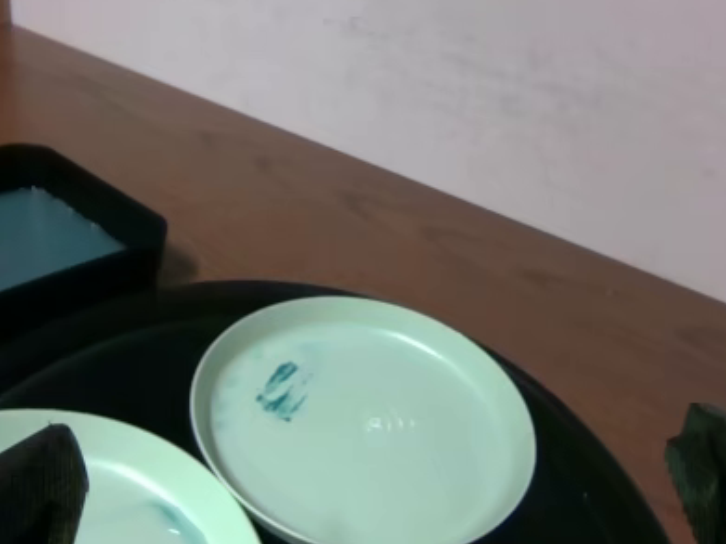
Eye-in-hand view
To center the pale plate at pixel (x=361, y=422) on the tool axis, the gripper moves 0.2 cm left and 15.9 cm down.
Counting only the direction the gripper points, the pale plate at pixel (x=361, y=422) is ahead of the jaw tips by 19.4 cm.
